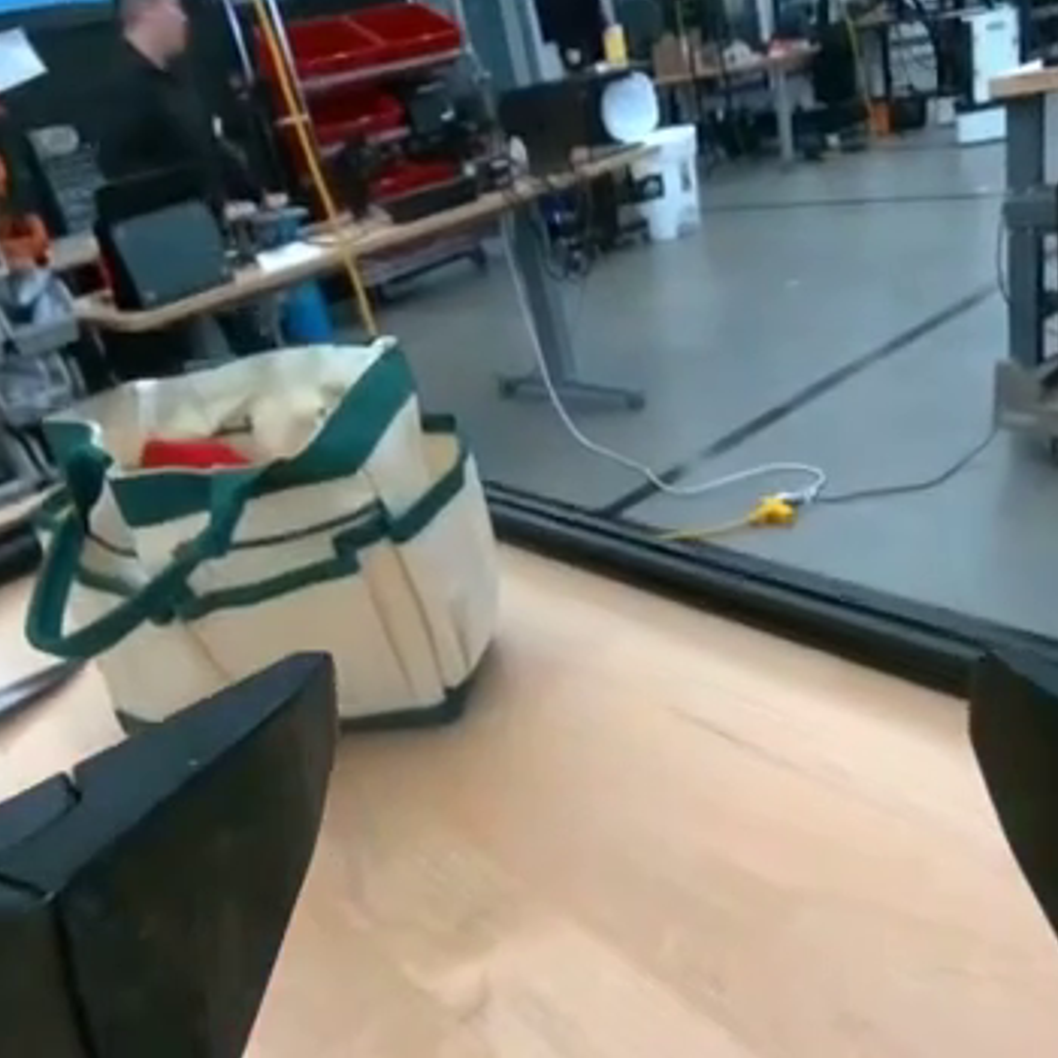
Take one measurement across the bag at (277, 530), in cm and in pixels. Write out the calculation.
True size ≈ 17.9 cm
Opposite edges: (41, 528), (492, 533)
Size in the image = √((492 − 41)² + (533 − 528)²) = 451 px
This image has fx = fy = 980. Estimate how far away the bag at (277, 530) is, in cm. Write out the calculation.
Depth = focal length × true size ÷ size in the image = 980 × 17.9 ÷ 451 = 38.9 cm
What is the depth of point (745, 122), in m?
6.25
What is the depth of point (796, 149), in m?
6.41
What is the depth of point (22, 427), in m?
2.19
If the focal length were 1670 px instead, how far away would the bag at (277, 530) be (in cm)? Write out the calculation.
Depth = focal length × true size ÷ size in the image = 1670 × 17.9 ÷ 451 = 66.3 cm
